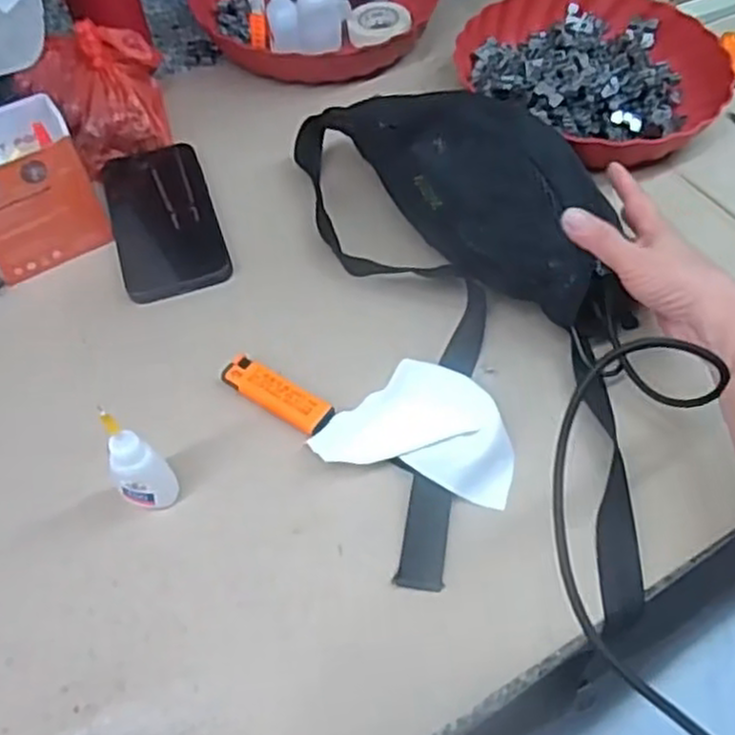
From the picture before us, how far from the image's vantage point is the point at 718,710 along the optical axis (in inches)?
24.50

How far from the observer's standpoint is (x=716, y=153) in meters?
0.65

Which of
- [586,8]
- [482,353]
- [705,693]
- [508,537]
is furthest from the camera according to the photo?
[586,8]

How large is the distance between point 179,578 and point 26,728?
0.10 metres

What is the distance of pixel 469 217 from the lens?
21.00 inches

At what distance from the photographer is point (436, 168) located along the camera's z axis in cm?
53.9

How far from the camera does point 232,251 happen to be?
60.7 centimetres

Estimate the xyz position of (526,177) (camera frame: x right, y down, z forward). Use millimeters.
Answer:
(111, -131, 514)

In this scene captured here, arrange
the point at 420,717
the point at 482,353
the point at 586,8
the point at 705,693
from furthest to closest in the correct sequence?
the point at 586,8
the point at 705,693
the point at 482,353
the point at 420,717

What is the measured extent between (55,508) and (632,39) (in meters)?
0.62

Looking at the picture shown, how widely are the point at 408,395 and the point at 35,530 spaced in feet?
0.80

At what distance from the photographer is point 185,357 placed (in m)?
0.54

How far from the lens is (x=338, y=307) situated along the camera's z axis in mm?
565

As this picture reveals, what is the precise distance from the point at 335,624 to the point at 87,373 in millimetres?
255

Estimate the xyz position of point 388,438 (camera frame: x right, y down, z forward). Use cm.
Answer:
(1.5, 4.5, 49.0)

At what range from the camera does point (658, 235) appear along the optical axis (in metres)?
0.48

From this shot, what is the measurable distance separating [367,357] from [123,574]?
0.20 metres

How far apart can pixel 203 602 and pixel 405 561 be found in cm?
11.7

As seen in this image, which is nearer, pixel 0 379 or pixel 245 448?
pixel 245 448

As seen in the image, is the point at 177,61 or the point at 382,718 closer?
the point at 382,718

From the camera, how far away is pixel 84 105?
0.64m

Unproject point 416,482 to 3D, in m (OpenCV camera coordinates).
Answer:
(0.031, 0.071, 0.470)

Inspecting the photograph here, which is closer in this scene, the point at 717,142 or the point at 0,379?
the point at 0,379
